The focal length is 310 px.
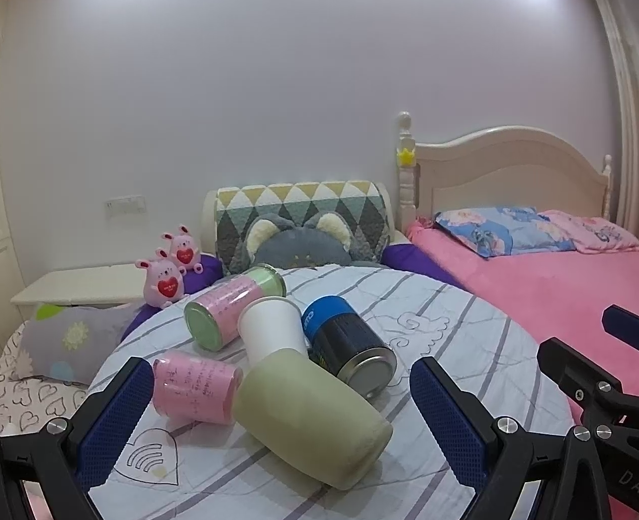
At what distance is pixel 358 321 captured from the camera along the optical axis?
0.305 metres

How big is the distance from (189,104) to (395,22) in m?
0.987

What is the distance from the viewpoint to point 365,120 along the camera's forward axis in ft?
4.014

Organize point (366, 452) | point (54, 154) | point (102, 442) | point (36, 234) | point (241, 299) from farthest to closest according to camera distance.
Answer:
point (36, 234) > point (54, 154) > point (241, 299) > point (366, 452) > point (102, 442)

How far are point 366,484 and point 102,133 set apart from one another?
1.561 m

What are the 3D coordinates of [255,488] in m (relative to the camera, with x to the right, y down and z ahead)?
(-0.042, 0.168, 0.180)

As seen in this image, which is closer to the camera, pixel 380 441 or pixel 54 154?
pixel 380 441

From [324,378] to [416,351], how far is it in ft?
0.555

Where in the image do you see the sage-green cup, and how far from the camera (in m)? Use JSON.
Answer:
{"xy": [311, 421], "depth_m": 0.182}

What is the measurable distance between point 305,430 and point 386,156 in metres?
1.281

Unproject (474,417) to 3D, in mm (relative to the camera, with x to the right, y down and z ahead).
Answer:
(46, 44, 73)

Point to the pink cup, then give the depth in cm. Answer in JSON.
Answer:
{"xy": [196, 392], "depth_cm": 21.8}

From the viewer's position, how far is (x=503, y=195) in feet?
4.566

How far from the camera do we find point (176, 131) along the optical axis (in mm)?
1146

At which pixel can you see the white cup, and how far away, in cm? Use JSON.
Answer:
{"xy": [272, 333], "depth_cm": 29.0}

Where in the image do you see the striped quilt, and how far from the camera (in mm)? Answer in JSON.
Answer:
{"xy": [287, 518], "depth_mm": 157}

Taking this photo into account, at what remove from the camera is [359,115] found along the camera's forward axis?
3.977 ft

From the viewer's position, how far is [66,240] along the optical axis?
4.063 ft

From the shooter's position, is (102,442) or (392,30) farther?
(392,30)

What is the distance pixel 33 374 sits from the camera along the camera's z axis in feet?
2.346

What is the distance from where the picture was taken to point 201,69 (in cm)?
105.6
